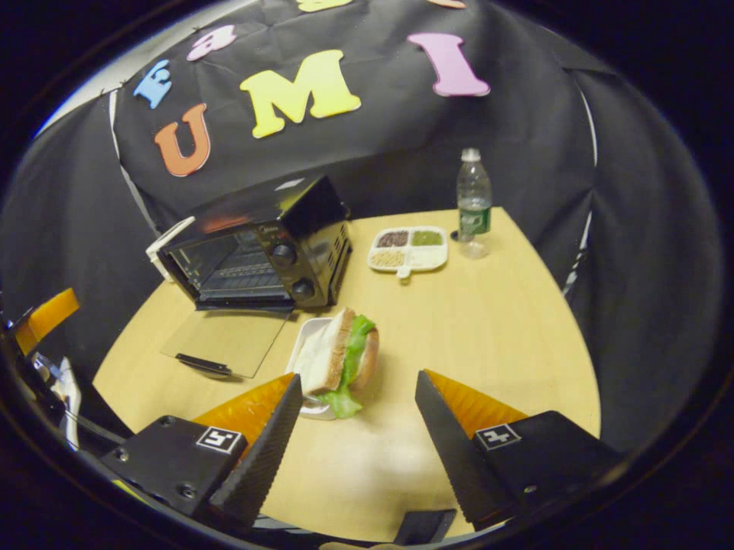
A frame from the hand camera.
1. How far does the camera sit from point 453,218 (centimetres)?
In this image, the depth of point 453,218 is roughly 57.0 cm.
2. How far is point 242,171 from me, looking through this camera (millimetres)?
The range from the camera to point 242,171 is 660 mm.
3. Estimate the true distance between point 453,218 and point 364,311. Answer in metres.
Taking depth into account, point 453,218 and point 364,311 are 0.365 m apart.
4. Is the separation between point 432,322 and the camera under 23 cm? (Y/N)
N
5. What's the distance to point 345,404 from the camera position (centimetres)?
The camera is separated from point 345,404 by 18.2 cm.
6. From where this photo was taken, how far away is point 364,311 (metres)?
The z-distance from the camera to point 364,311 is 0.387 m.
